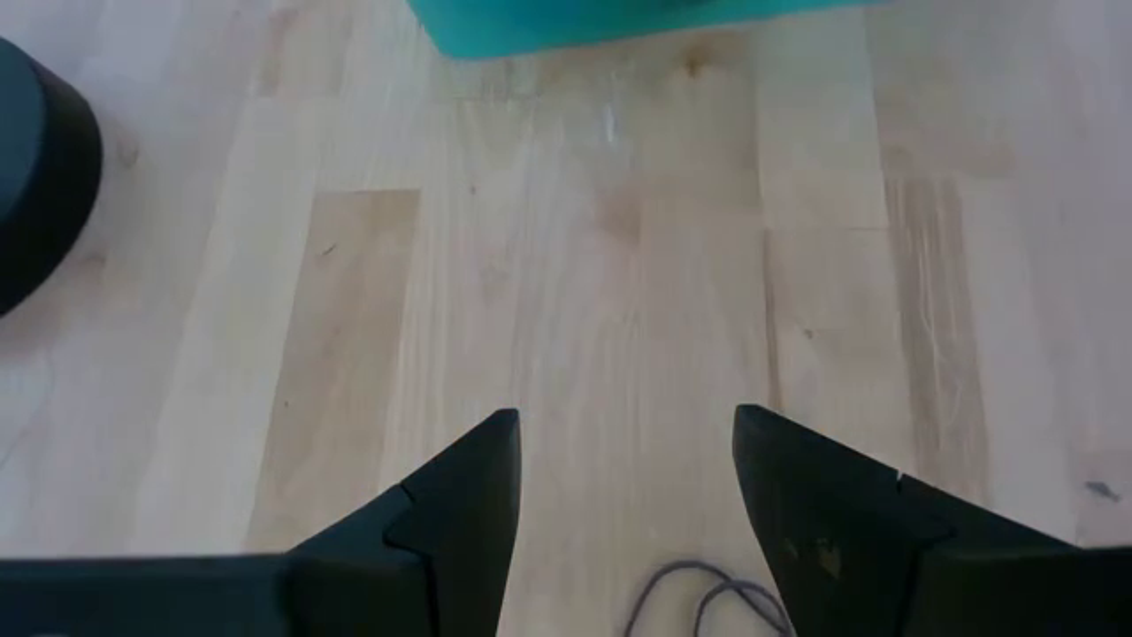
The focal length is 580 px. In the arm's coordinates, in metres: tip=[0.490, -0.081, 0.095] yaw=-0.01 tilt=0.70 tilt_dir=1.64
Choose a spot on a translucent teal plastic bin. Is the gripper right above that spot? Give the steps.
Translucent teal plastic bin: at (478, 27)
Spot straight below the gripper: (621, 473)
Offset right in the image ≈ -0.054 m
Offset up in the image ≈ 0.182 m
Image right, in the arm's axes = (cos(yaw), sin(yaw)) = (cos(-0.01), sin(-0.01)) = (1.000, -0.010)
Image up, in the arm's axes = (-sin(yaw), cos(yaw)) = (0.010, 1.000)
Move = offset right × image right + offset up × image up = -0.054 × (1.000, -0.010) + 0.182 × (0.010, 1.000) = (-0.052, 0.183) m
Goal = tip + move = (0.490, -0.081) + (-0.052, 0.183) = (0.438, 0.102) m
Distance to move = √((-0.052)² + 0.183²) = 0.190 m
Lined up (within 0.02 m)? 0.190 ≥ 0.02, so no
